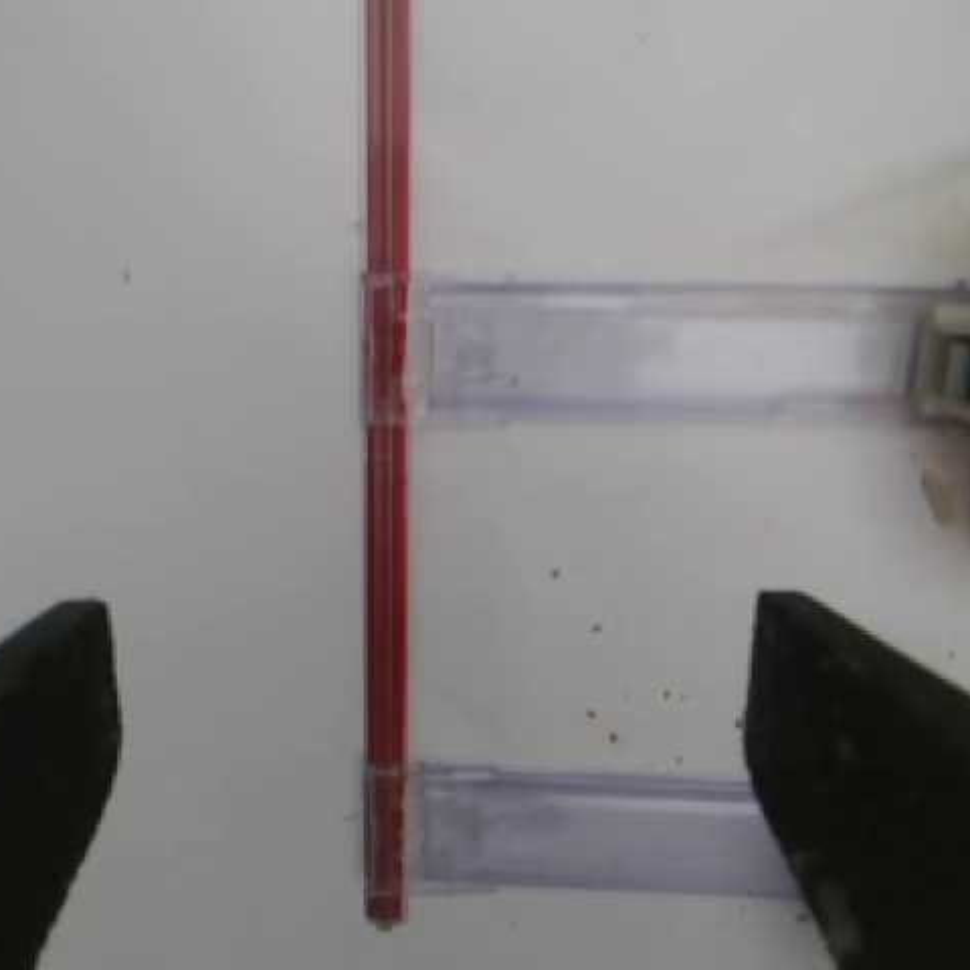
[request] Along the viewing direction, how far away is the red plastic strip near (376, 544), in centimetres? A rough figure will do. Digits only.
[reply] 26
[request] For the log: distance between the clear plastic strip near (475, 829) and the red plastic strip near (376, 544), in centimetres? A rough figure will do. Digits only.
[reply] 9
